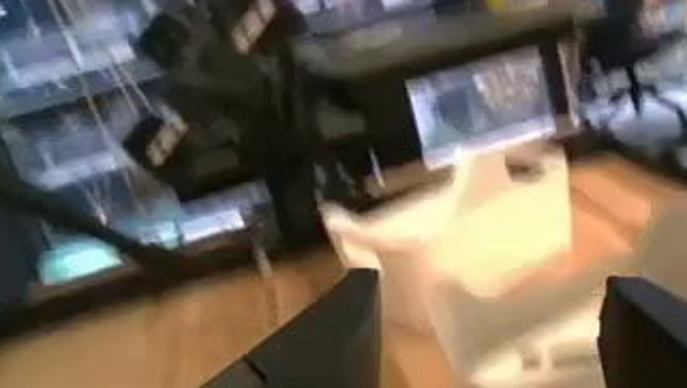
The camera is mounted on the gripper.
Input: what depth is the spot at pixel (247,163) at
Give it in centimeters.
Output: 73.9 centimeters.
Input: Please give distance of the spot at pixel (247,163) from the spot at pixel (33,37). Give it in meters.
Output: 3.065 meters.
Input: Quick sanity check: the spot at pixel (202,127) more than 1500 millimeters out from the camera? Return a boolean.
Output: False
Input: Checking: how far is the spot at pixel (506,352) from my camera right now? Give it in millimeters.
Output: 449 millimeters.
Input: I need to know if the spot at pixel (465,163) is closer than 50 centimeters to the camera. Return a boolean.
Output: False
